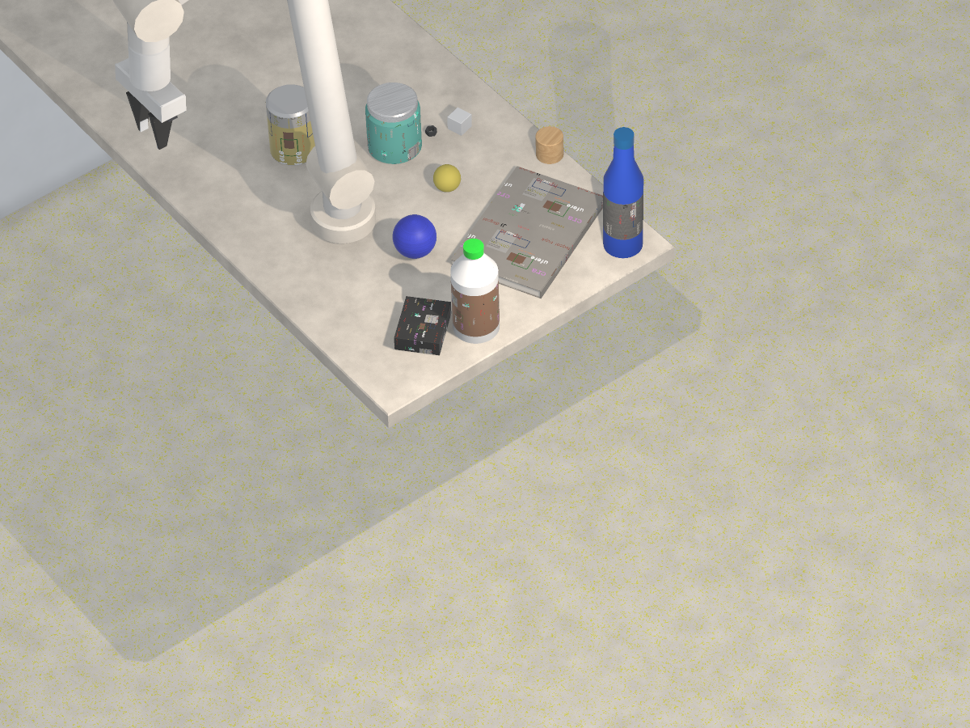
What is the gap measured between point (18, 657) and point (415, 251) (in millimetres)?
992

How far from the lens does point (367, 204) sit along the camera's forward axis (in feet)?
18.292

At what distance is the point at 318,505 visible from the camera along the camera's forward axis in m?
6.100

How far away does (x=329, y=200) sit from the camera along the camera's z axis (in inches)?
216.46

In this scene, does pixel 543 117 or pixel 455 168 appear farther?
pixel 543 117

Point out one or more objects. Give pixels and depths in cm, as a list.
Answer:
- book [533,229]: 555.8 cm
- bottle [623,199]: 544.2 cm

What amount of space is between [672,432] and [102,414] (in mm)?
969

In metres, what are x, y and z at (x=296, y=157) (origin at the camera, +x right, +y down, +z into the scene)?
(-0.291, -0.319, 5.667)

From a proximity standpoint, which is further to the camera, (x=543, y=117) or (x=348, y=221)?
(x=543, y=117)

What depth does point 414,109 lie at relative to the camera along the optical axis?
18.439 ft

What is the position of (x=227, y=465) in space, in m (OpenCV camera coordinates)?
(-0.432, 0.170, 6.164)

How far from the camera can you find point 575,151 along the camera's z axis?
6651mm

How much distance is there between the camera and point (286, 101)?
18.446 feet

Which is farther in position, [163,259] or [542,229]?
[163,259]

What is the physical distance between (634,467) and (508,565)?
0.295m

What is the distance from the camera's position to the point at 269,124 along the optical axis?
18.503ft

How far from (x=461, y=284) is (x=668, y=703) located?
0.867 metres

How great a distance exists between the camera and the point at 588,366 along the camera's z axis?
20.657 ft
